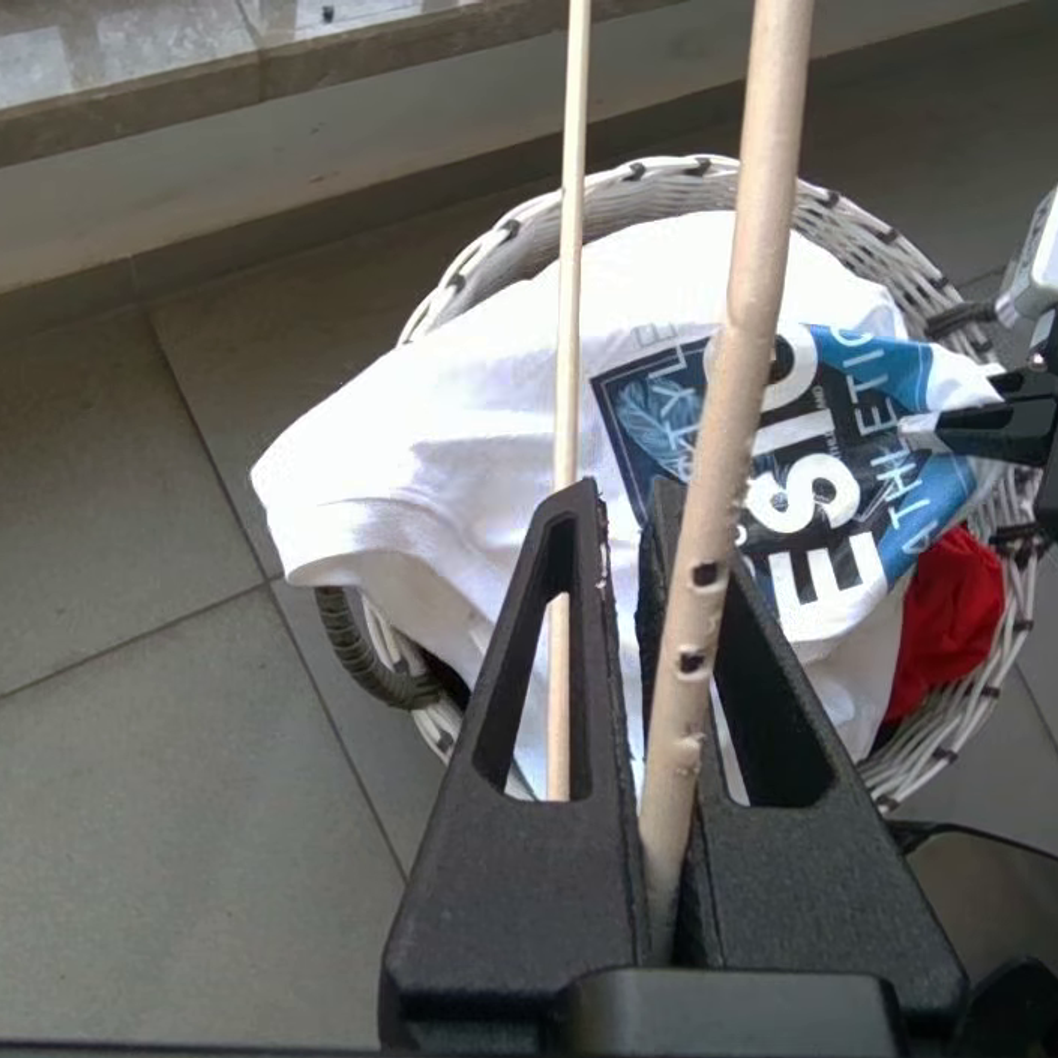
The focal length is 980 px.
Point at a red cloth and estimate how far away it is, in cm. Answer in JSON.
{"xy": [950, 605], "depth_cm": 48.7}
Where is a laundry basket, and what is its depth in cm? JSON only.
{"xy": [658, 189], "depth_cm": 50.7}
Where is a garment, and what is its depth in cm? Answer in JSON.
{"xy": [404, 477], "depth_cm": 40.0}
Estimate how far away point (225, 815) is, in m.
0.70
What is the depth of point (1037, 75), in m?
1.07
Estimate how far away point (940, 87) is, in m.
1.02
